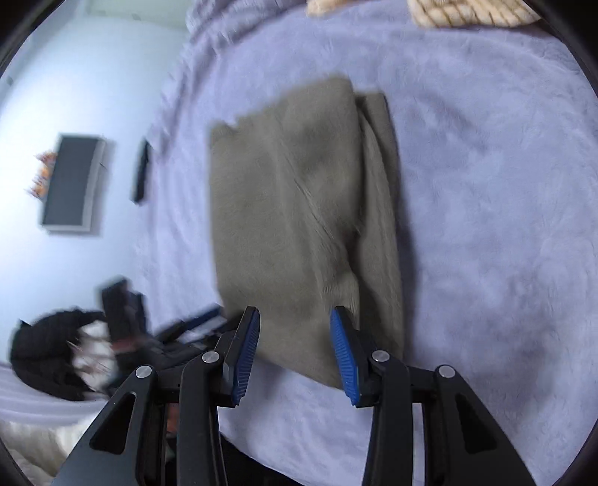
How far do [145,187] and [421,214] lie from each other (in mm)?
954

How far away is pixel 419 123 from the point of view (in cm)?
13.8

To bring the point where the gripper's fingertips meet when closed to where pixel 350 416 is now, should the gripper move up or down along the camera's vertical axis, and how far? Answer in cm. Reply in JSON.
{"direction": "down", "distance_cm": 10.5}

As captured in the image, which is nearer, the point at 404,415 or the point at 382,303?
the point at 404,415

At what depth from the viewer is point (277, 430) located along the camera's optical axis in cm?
21.2

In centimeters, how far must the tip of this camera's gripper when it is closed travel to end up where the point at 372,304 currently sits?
5.5

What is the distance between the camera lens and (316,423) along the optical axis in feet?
0.597

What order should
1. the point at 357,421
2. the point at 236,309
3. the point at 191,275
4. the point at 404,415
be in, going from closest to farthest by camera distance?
the point at 404,415 → the point at 357,421 → the point at 236,309 → the point at 191,275

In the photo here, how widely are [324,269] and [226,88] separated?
17.27 inches

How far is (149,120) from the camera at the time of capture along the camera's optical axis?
4.710ft

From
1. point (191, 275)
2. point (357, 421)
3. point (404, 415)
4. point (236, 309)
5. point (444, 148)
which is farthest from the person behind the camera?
point (191, 275)

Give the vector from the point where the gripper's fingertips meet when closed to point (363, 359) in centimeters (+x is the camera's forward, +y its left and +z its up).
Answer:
(-5.0, -2.6, -0.3)

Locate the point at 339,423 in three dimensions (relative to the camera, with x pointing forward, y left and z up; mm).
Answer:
(165, -42, -153)

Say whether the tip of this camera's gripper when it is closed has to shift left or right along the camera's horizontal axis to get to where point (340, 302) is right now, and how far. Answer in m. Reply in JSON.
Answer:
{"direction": "right", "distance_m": 0.030}

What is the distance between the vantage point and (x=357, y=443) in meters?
0.153

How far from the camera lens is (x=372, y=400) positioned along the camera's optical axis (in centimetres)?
6.4

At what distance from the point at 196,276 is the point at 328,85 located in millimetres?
343

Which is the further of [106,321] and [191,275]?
[191,275]

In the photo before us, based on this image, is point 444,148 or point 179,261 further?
point 179,261

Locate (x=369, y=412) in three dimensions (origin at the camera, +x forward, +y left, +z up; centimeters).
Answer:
(15.3, -6.3, -13.2)

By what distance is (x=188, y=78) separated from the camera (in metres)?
0.481

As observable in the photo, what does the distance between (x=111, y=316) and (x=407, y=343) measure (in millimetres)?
255

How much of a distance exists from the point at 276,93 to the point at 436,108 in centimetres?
21.5

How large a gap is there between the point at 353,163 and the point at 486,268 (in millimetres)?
113

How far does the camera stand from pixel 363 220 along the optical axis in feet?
0.487

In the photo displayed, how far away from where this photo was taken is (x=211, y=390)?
0.065 meters

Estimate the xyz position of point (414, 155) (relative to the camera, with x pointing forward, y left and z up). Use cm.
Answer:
(14.4, -9.0, 7.4)
